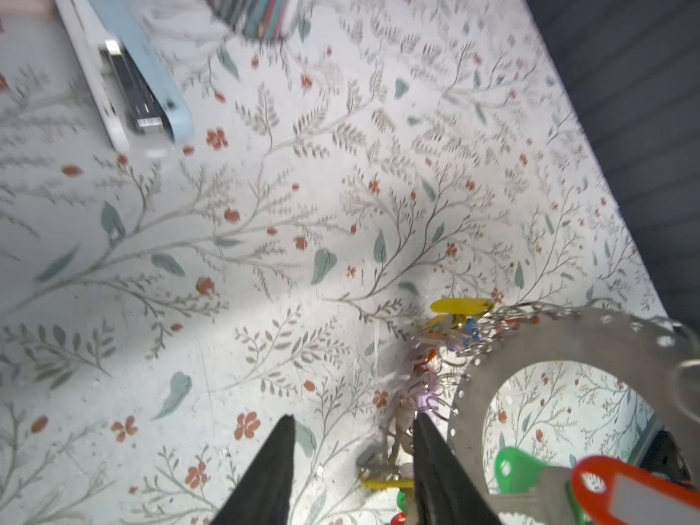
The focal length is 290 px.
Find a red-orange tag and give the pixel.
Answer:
(641, 491)

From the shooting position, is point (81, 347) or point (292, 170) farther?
point (292, 170)

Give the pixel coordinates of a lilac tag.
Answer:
(425,400)

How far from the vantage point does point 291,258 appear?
0.783 feet

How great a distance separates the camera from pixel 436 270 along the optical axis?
0.990 feet

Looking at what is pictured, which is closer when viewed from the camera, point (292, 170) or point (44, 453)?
point (44, 453)

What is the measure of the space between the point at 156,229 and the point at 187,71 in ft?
0.414

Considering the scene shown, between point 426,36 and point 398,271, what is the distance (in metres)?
0.305

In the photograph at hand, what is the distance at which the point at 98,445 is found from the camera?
0.546ft

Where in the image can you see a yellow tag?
[459, 305]

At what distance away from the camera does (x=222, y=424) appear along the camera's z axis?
0.194 metres

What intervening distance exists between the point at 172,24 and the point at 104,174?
135mm

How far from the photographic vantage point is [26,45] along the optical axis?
0.637 ft

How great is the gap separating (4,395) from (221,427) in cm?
11.0

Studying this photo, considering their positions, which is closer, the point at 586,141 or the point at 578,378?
the point at 578,378

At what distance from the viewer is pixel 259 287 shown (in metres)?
0.223

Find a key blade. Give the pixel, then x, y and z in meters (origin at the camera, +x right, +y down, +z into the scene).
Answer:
(389, 483), at (0.029, 0.152, 0.216)

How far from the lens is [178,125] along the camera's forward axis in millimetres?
200

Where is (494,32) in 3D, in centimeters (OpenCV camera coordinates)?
(22.7, -33.9, 46.2)

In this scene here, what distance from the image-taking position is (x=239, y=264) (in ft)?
0.723

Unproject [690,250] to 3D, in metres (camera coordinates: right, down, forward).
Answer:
(0.568, -0.020, 0.486)

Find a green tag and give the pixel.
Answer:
[519,468]
